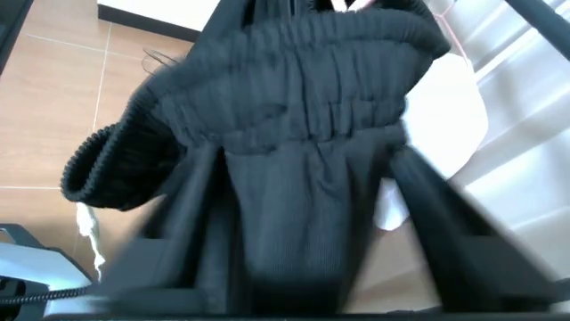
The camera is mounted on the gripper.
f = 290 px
* **estimated depth of the surface at <41, 62>:** 128.5 cm.
* **direct distance the surface at <559, 228>–the surface at <58, 168>:** 147.6 cm.
* **depth at the surface at <559, 228>:** 51.3 cm.
* **distance camera to the surface at <58, 168>:** 108.8 cm.
* **the surface at <45, 45>-the surface at <525, 201> closer to camera:** The surface at <525, 201>.
* **proximity winner the surface at <476, 169> vs the surface at <109, 58>:** The surface at <476, 169>.
* **est. distance the surface at <476, 169> to the surface at <109, 58>:** 163.9 cm.
